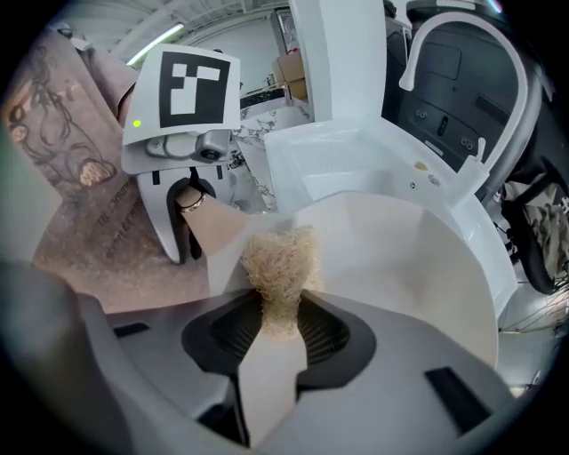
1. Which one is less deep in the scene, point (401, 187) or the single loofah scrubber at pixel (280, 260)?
The single loofah scrubber at pixel (280, 260).
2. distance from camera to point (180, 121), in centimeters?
6.7 cm.
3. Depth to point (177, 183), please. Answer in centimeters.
10.2 cm.
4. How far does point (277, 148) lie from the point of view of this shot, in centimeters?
38.8 cm.
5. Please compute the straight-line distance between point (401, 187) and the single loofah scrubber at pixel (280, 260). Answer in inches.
16.5 in.
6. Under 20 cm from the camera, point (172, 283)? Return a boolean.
True
